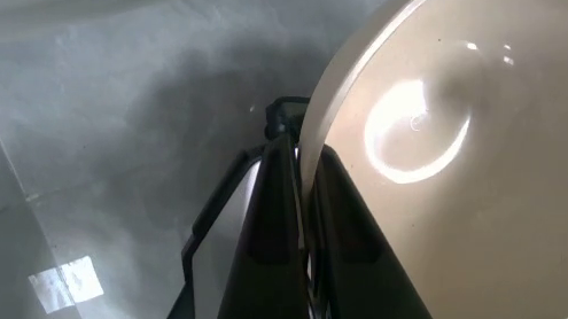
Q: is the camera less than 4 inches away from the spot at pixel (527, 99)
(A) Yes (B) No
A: B
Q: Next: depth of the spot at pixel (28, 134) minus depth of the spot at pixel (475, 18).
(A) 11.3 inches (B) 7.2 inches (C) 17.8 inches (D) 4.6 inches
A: C
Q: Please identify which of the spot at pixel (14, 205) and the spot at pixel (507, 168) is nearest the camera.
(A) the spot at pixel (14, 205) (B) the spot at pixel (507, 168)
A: B
